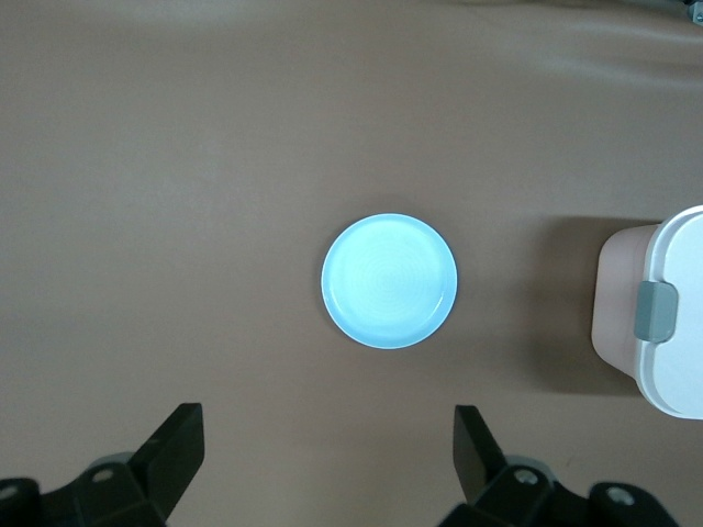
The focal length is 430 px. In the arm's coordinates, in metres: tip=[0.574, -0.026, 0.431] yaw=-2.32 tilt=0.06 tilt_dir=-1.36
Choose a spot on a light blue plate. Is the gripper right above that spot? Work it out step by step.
Light blue plate: at (389, 269)
Where the gripper would land: (337, 302)
Offset right in the image ~ 0.074 m
Offset up in the image ~ 0.043 m
Image right, in the arm's axes = (cos(yaw), sin(yaw)) = (cos(-2.32), sin(-2.32)) = (-0.681, -0.732)
Image up, in the arm's axes = (-sin(yaw), cos(yaw)) = (0.732, -0.681)
Move = offset right * image right + offset up * image up = 0.074 * (-0.681, -0.732) + 0.043 * (0.732, -0.681) = (-0.019, -0.083) m
Target = tip + move = (0.574, -0.026) + (-0.019, -0.083) = (0.555, -0.109) m
Distance to move = sqrt((-0.019)**2 + (-0.083)**2) = 0.085 m
Lined up (within 0.02 m)? 0.085 >= 0.02, so no
